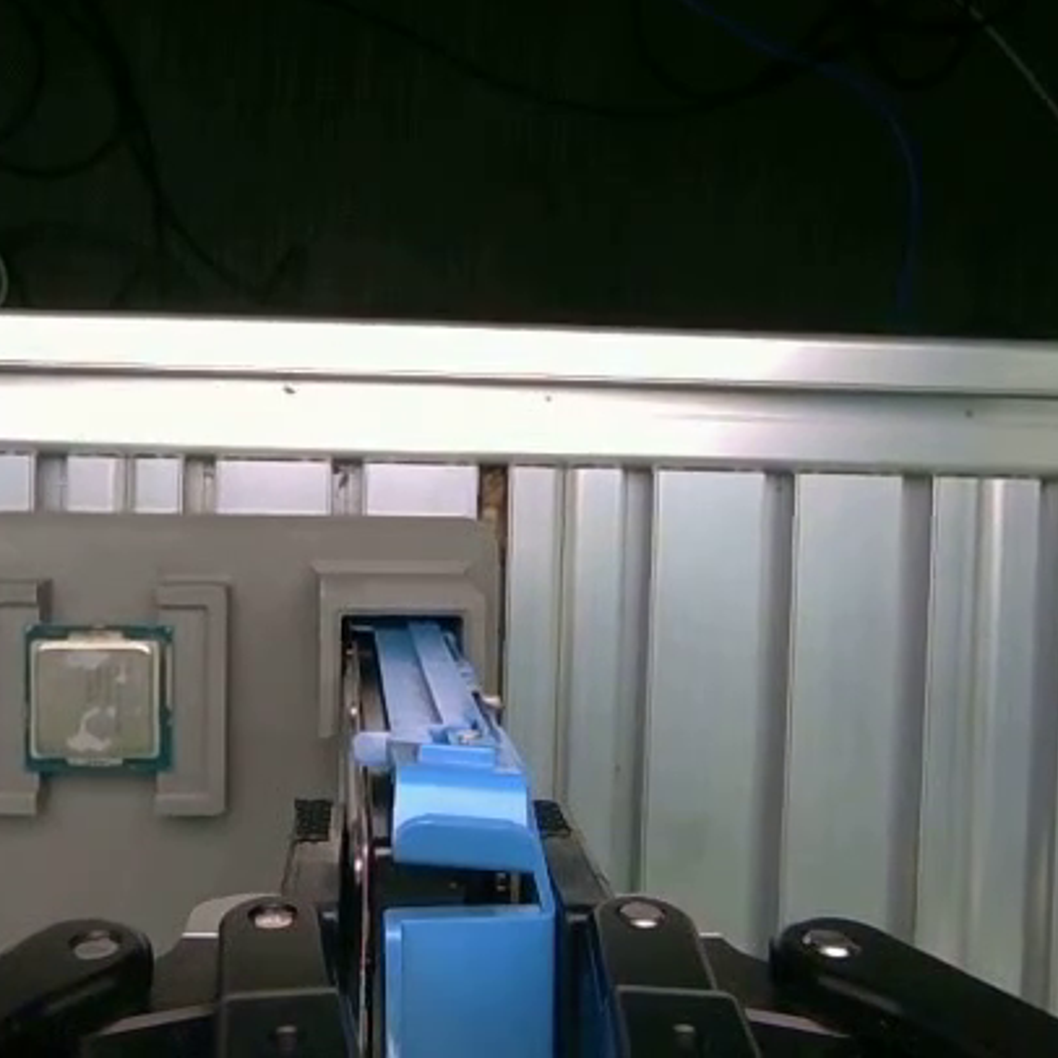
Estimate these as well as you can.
Question: Let me know whether the processor chip exceeds 23 millimetres in width. Write 1 for yes and 0 for no.
Answer: 1

